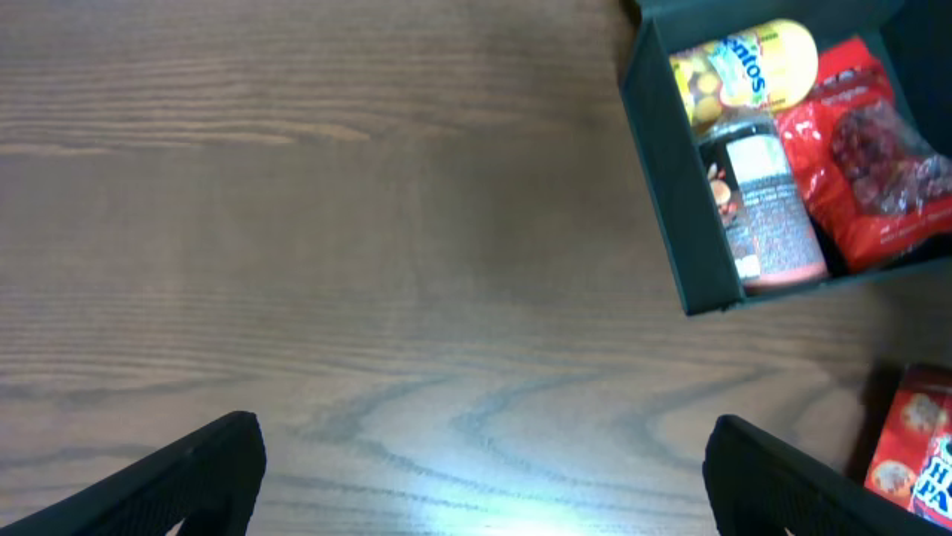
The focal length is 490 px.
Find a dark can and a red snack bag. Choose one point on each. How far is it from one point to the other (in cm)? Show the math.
Dark can: at (765, 221), depth ≈ 27.0 cm
Red snack bag: at (873, 177), depth ≈ 28.8 cm
Gap in the image plane ≈ 8.2 cm
Depth gap = 28.8 − 27.0 = 1.8 cm
Distance = √(gap in the image plane² + depth gap²) = √(8.2² + 1.8²) = 8.4 cm
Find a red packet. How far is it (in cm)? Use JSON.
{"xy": [911, 469], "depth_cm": 27.4}
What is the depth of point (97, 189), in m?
0.381
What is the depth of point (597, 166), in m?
0.358
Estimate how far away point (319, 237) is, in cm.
36.2
